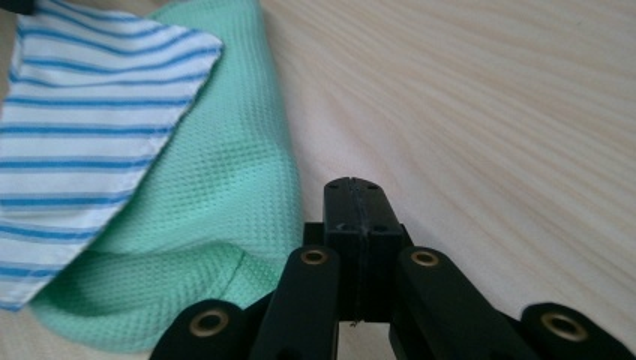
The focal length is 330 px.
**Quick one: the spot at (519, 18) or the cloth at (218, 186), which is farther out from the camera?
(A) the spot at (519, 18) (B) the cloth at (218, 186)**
(A)

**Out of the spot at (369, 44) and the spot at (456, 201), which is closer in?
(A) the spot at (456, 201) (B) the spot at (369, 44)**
(A)

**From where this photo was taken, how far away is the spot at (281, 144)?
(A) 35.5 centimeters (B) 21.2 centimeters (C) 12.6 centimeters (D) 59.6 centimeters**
(C)

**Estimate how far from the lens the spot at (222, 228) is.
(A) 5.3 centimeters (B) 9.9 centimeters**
(B)

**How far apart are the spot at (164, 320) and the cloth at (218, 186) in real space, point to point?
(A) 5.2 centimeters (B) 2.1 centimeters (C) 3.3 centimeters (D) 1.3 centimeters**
(A)

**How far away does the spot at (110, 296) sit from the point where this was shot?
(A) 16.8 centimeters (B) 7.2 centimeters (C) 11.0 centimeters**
(C)

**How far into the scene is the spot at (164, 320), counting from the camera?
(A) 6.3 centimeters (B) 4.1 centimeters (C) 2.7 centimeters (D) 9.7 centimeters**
(D)

